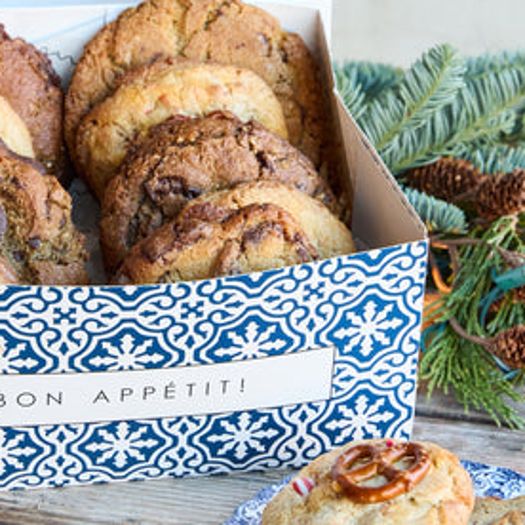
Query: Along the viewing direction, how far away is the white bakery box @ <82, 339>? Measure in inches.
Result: 33.6 inches
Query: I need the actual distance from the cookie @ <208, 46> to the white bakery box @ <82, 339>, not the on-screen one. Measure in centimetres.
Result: 20.5 centimetres
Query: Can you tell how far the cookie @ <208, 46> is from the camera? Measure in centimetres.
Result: 102.1 centimetres
